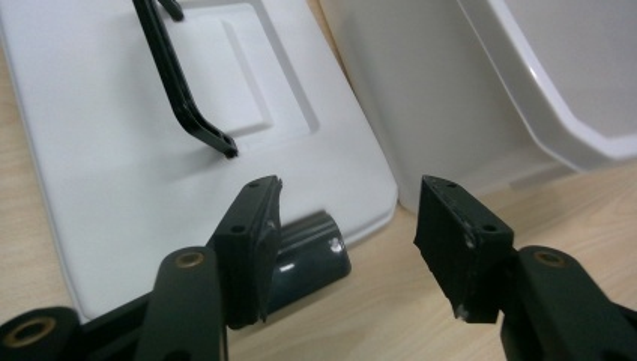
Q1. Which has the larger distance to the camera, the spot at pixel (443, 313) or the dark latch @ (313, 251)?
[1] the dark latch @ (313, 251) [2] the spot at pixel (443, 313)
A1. 2

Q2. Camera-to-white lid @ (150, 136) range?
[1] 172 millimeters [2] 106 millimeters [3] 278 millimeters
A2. 1

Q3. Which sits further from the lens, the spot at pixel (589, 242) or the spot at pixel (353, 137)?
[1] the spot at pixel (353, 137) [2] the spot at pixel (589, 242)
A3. 2

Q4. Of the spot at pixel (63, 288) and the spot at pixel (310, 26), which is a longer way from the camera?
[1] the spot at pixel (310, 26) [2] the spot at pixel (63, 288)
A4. 1

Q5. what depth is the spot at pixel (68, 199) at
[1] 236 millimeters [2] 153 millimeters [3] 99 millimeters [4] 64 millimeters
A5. 2

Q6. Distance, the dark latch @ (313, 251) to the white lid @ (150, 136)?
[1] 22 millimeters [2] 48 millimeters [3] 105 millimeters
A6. 3

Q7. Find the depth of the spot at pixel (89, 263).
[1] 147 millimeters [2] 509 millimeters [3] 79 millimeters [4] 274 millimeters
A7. 1

